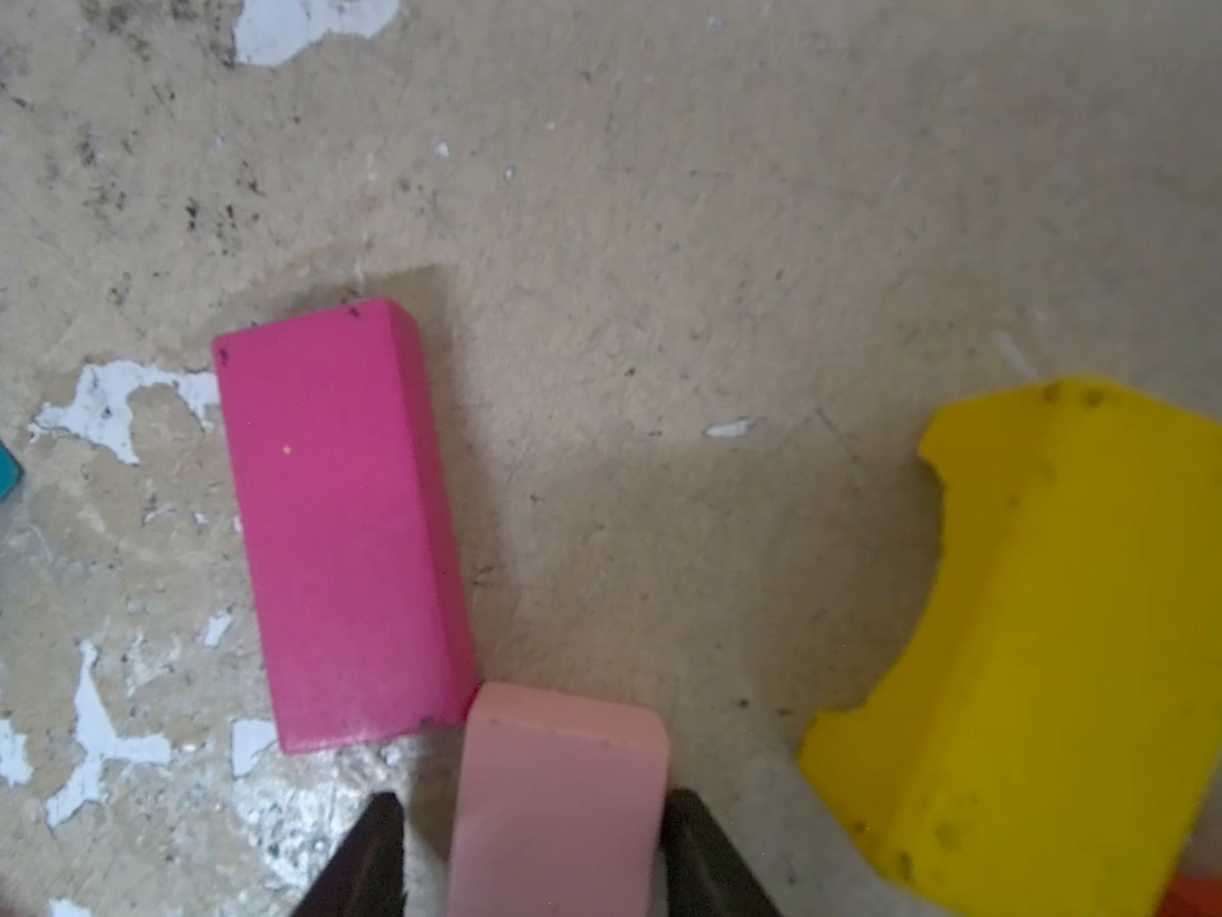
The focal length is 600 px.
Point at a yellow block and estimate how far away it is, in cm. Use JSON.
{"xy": [1015, 773], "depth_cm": 6.6}
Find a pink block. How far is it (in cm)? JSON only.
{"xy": [323, 377], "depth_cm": 8.7}
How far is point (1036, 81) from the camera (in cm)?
9.2
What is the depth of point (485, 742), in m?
0.086
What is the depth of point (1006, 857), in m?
0.066
